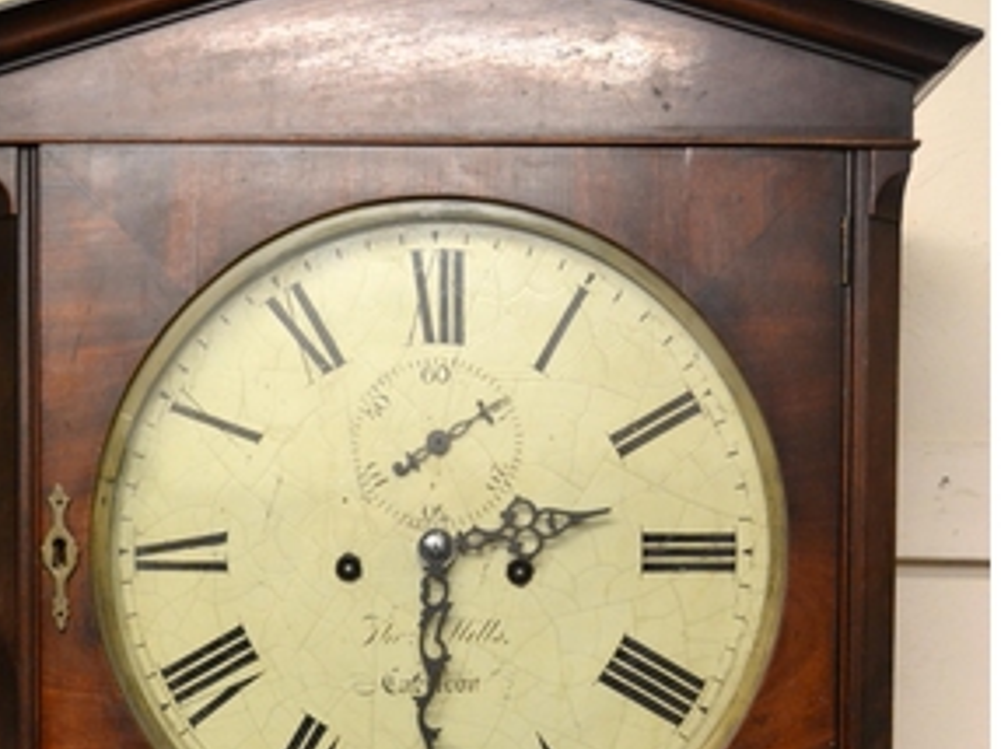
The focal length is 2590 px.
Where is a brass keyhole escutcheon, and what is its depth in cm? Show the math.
Pixel: (61, 554)
Edge pixels: (57, 484), (61, 628)
Size in pixels = √((61 − 57)² + (628 − 484)²) = 144 px
True size ≈ 6.6 cm
Depth = focal length × true size ÷ size in pixels = 2590 × 6.6 ÷ 144 = 118.7 cm
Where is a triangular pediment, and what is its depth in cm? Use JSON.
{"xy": [442, 36], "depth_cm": 117.9}
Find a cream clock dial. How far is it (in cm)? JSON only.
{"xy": [439, 551], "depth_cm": 117.7}
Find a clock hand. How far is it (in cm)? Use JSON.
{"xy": [432, 628], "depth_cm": 118.2}
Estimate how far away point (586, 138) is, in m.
1.174
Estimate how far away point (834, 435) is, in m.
1.181
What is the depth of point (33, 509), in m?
1.184
